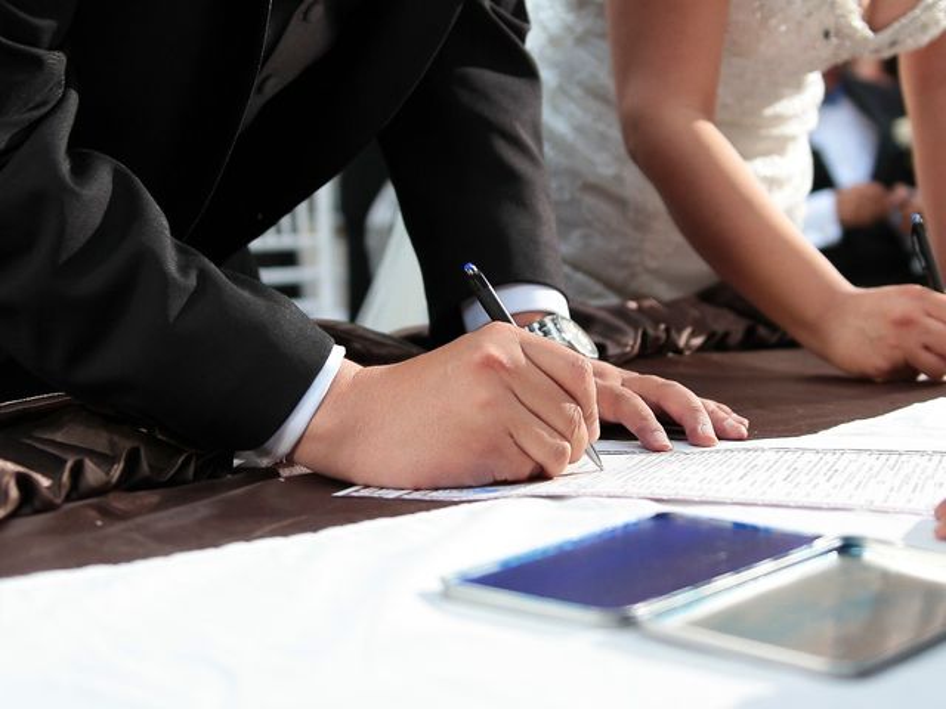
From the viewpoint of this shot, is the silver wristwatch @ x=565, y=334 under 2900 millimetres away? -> yes
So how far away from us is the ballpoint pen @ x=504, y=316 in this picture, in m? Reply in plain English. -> The ballpoint pen @ x=504, y=316 is at a depth of 1.206 metres.
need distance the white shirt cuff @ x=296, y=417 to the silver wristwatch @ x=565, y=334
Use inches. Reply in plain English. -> The white shirt cuff @ x=296, y=417 and the silver wristwatch @ x=565, y=334 are 10.6 inches apart.
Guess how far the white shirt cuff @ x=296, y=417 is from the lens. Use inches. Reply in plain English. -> From where the picture was taken, the white shirt cuff @ x=296, y=417 is about 43.8 inches away.
